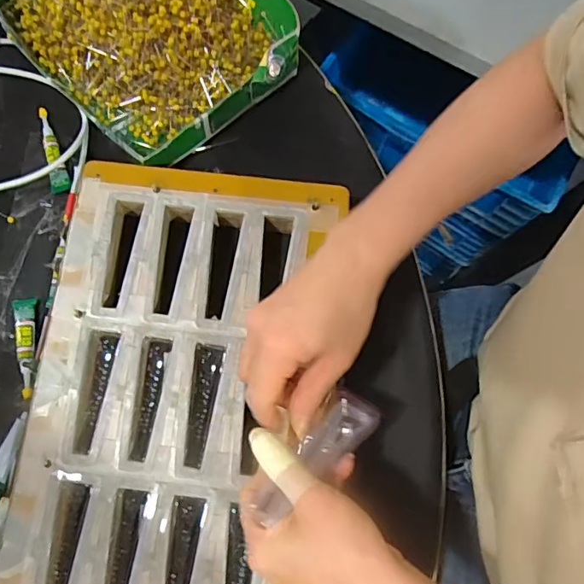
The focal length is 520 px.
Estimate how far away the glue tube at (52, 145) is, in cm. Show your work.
Opposite edges: (45, 108), (61, 193)
Actual span: about 7.8 cm
Span in pixels = sqrt((61 - 45)^2 + (193 - 108)^2) = 86 px
Depth = focal length * actual span / span in pixels = 520 * 7.8 / 86 = 47.2 cm
